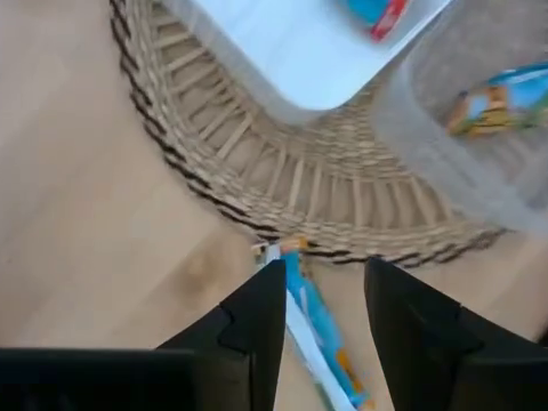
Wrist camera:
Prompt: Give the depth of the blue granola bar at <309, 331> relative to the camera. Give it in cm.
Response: Approximately 24.6 cm

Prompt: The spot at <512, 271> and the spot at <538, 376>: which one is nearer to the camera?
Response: The spot at <538, 376>

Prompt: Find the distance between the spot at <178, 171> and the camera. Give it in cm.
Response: Approximately 26.1 cm

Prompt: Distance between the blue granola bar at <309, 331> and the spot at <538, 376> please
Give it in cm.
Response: Approximately 21.7 cm

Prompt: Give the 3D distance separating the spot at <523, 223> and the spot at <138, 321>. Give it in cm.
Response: Approximately 29.8 cm

